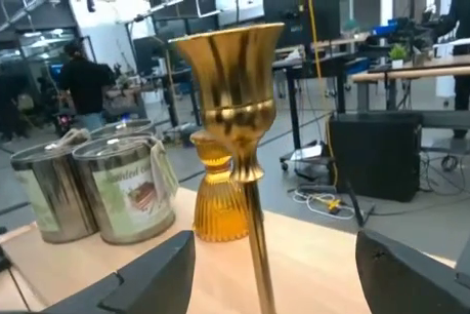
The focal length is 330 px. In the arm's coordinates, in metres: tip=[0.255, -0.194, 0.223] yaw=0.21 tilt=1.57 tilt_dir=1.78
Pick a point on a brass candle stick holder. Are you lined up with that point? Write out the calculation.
Brass candle stick holder: at (241, 154)
Spot straight below the gripper: below the image
Gap right in the image: about -0.008 m
Gap up in the image: about 0.008 m
Image right, in the arm's axes = (cos(yaw), sin(yaw)) = (cos(0.21), sin(0.21)) = (0.978, 0.208)
Image up, in the arm's axes = (-sin(yaw), cos(yaw)) = (-0.208, 0.978)
Move = gap right * image right + gap up * image up = -0.008 * (0.978, 0.208) + 0.008 * (-0.208, 0.978) = (-0.009, 0.006) m
Target = tip + move = (0.255, -0.194) + (-0.009, 0.006) = (0.246, -0.188) m
Distance to move = sqrt((-0.009)^2 + 0.006^2) = 0.011 m
Lined up (within 0.02 m)? 0.011 < 0.02, so yes
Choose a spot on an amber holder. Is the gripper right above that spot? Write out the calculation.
Amber holder: at (218, 200)
Spot straight below the gripper: below the image
Gap right in the image: about -0.044 m
Gap up in the image: about 0.181 m
Image right, in the arm's axes = (cos(yaw), sin(yaw)) = (cos(0.21), sin(0.21)) = (0.978, 0.208)
Image up, in the arm's axes = (-sin(yaw), cos(yaw)) = (-0.208, 0.978)
Move = gap right * image right + gap up * image up = -0.044 * (0.978, 0.208) + 0.181 * (-0.208, 0.978) = (-0.081, 0.168) m
Target = tip + move = (0.255, -0.194) + (-0.081, 0.168) = (0.174, -0.026) m
Distance to move = sqrt((-0.081)^2 + 0.168^2) = 0.187 m
Lined up (within 0.02 m)? 0.187 >= 0.02, so no
